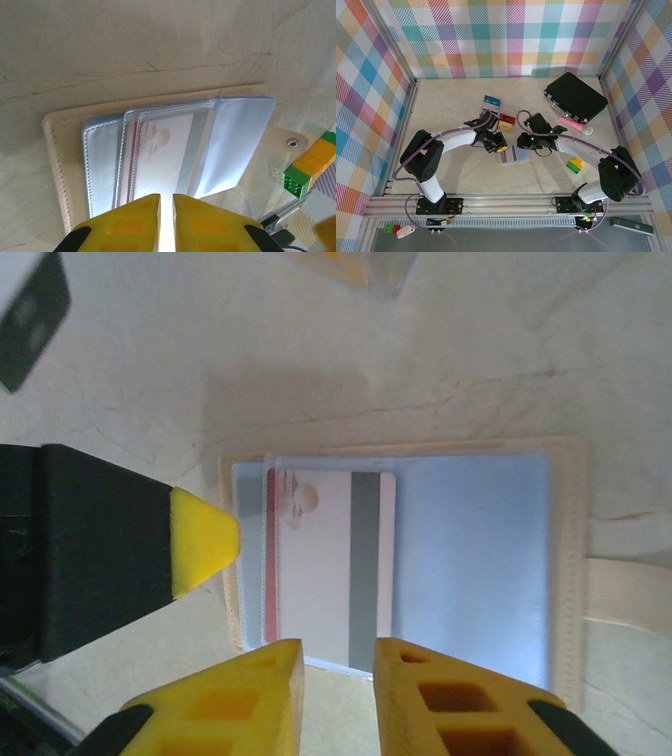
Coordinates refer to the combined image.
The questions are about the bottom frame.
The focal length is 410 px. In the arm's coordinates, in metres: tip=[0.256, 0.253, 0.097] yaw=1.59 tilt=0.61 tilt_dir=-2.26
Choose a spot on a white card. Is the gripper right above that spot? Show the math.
White card: pixel (315, 567)
Going straight down, the gripper lands at: (429, 581)
Gap right in the image ~ -0.050 m
Gap up in the image ~ 0.002 m
Image right, in the arm's axes = (cos(yaw), sin(yaw)) = (cos(1.59), sin(1.59)) = (-0.019, 1.000)
Image up, in the arm's axes = (-sin(yaw), cos(yaw)) = (-1.000, -0.019)
Move = gap right * image right + gap up * image up = -0.050 * (-0.019, 1.000) + 0.002 * (-1.000, -0.019) = (-0.001, -0.050) m
New position = tip + move = (0.256, 0.253) + (-0.001, -0.050) = (0.255, 0.203) m
Distance to move = sqrt((-0.001)**2 + (-0.050)**2) = 0.050 m
Lined up (within 0.02 m)? 0.050 >= 0.02, so no
